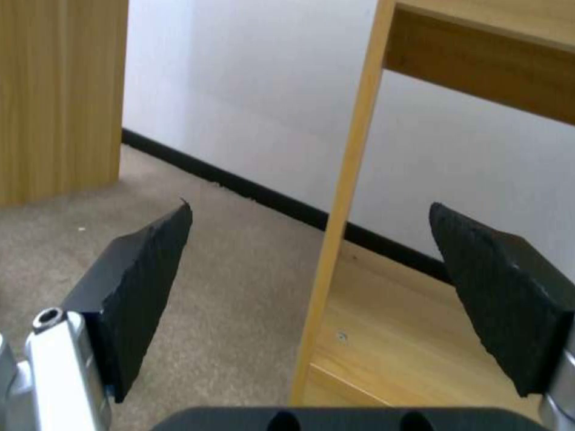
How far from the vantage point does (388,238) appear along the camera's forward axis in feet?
3.097

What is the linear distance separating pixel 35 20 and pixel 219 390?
27.27 inches

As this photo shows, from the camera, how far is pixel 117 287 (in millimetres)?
77

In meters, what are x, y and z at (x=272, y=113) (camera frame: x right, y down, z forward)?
(-0.051, -0.254, 0.973)

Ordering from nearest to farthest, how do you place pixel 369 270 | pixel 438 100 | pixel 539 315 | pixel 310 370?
pixel 539 315
pixel 310 370
pixel 369 270
pixel 438 100

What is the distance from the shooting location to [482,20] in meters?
0.238

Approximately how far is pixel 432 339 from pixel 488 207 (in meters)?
0.552

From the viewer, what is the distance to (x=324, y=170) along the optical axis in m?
0.960

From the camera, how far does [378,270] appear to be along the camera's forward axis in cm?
60.2

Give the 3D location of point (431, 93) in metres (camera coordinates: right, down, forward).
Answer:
(0.411, -0.263, 0.836)

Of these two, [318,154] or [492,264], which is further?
[318,154]

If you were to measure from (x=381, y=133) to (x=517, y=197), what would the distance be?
15.81 inches

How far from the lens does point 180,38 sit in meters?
1.015

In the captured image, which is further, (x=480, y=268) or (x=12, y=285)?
(x=12, y=285)

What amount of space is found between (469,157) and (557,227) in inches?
10.83

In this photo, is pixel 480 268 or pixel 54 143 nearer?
pixel 480 268

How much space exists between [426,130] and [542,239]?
39.6 cm

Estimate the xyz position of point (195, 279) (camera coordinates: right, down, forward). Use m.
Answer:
(-0.174, 0.091, 0.556)

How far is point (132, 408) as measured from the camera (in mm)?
345

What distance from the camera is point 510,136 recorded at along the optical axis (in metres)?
0.801

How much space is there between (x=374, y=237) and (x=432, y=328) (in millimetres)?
481

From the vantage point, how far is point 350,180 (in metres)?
0.321

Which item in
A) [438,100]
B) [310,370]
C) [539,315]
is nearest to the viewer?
[539,315]
